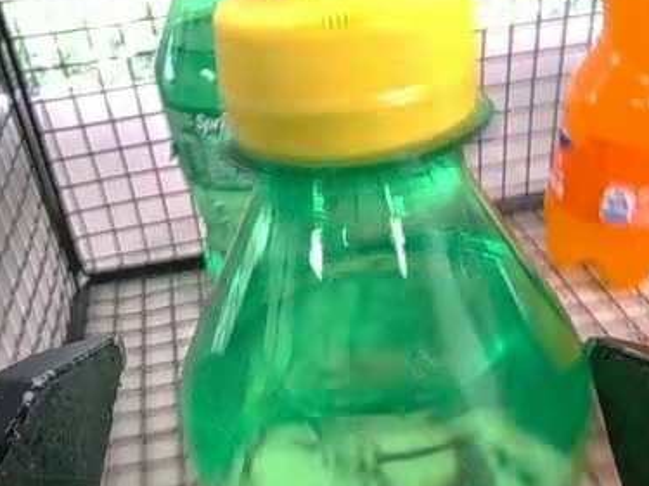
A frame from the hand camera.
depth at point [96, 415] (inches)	3.5
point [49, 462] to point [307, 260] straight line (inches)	1.5
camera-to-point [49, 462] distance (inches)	2.8
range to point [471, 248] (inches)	3.2
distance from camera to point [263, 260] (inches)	3.4
